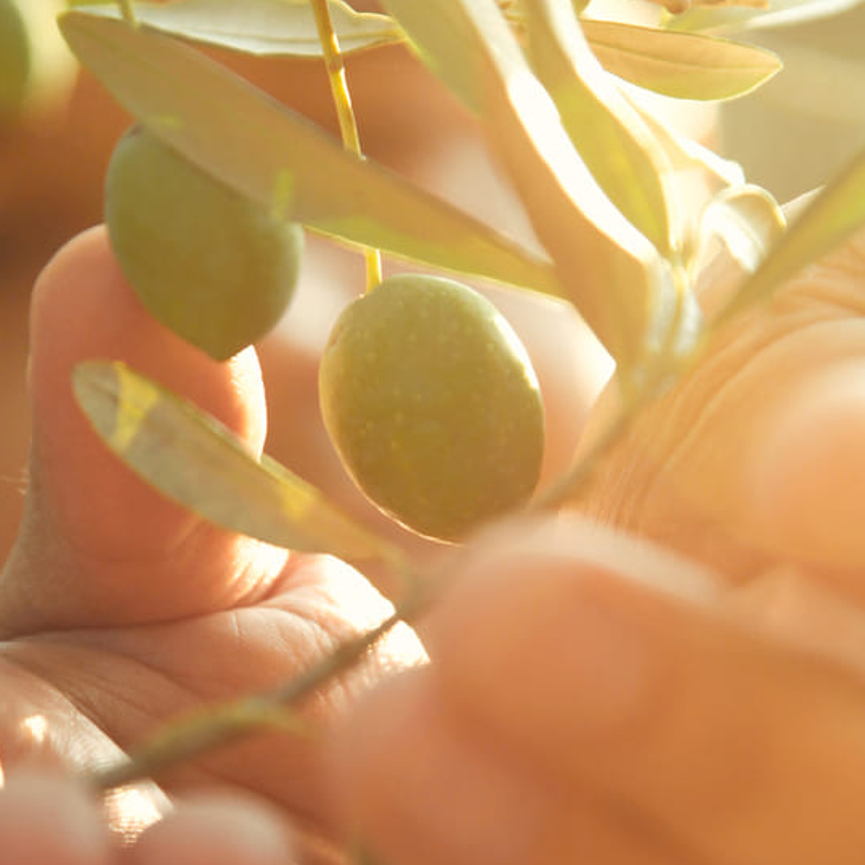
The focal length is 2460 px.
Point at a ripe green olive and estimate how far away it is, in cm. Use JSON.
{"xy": [434, 403], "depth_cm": 21.2}
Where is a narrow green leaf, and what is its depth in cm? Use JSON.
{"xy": [288, 154], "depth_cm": 19.2}
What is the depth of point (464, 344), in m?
0.213
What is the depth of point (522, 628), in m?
0.165
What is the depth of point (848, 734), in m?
0.167
